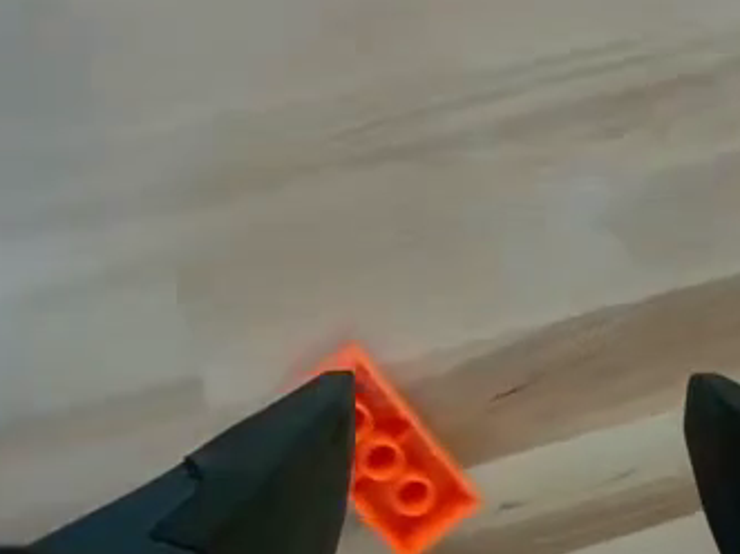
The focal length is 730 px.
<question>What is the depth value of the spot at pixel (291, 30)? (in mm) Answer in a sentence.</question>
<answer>From the lens, the spot at pixel (291, 30) is about 223 mm away.</answer>
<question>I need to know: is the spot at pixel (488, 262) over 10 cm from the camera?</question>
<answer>Yep</answer>
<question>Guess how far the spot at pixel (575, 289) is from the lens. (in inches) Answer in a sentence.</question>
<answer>The z-distance from the camera to the spot at pixel (575, 289) is 9.5 in.</answer>
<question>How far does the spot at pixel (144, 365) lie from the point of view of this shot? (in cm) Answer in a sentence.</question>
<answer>The depth of the spot at pixel (144, 365) is 23.7 cm.</answer>
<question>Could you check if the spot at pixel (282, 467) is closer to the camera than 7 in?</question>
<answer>Yep</answer>
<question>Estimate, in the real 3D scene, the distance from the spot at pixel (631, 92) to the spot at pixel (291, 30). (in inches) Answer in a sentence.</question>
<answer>In the real scene, the spot at pixel (631, 92) and the spot at pixel (291, 30) are separated by 4.4 in, point to point.</answer>
